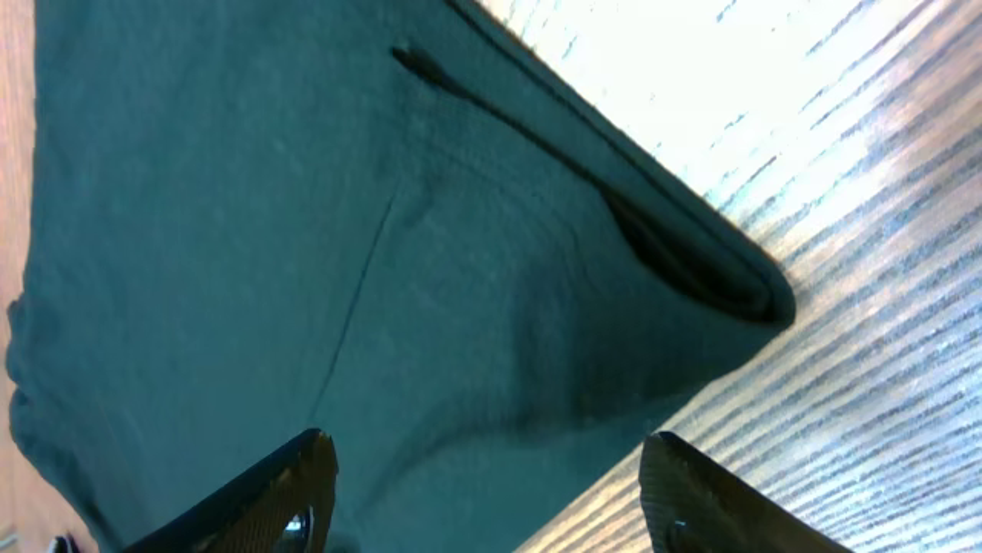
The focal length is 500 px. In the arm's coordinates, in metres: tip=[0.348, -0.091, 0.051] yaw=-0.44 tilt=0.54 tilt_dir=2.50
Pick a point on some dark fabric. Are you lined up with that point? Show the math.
Dark fabric: at (365, 251)
Spot straight below the gripper: (593, 337)
Offset right in the image ≈ -0.090 m
Offset up in the image ≈ 0.012 m
Image right, in the arm's axes = (cos(yaw), sin(yaw)) = (cos(-0.44), sin(-0.44)) = (0.905, -0.426)
Image up, in the arm's axes = (-sin(yaw), cos(yaw)) = (0.426, 0.905)
Move = offset right × image right + offset up × image up = -0.090 × (0.905, -0.426) + 0.012 × (0.426, 0.905) = (-0.076, 0.049) m
Goal = tip + move = (0.348, -0.091) + (-0.076, 0.049) = (0.272, -0.042) m
Length of the move = √((-0.076)² + 0.049²) = 0.090 m
Lined up (within 0.02 m)? 0.090 ≥ 0.02, so no
